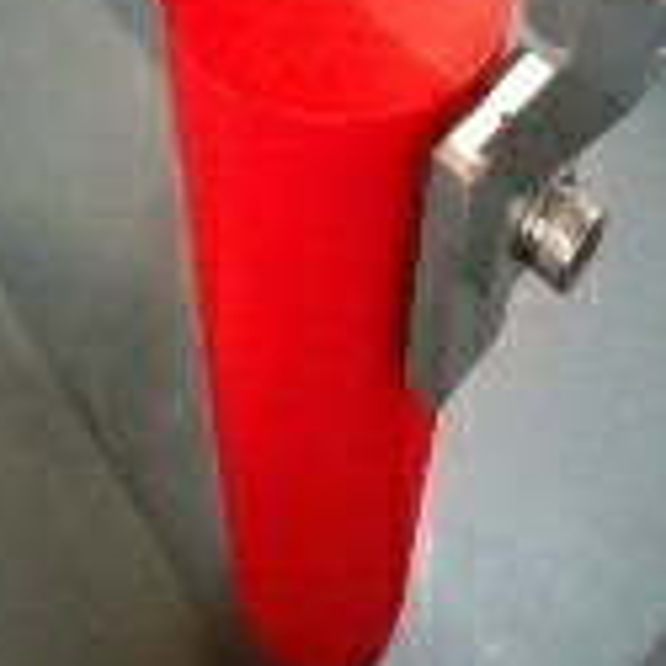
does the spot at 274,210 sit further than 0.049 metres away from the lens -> Yes
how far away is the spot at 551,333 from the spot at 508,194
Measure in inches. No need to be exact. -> About 7 inches
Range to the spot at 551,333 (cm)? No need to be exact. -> About 29 centimetres
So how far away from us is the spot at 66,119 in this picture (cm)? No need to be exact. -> About 32 centimetres
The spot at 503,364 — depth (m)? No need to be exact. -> About 0.28 metres
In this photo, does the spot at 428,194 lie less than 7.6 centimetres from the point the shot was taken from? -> No
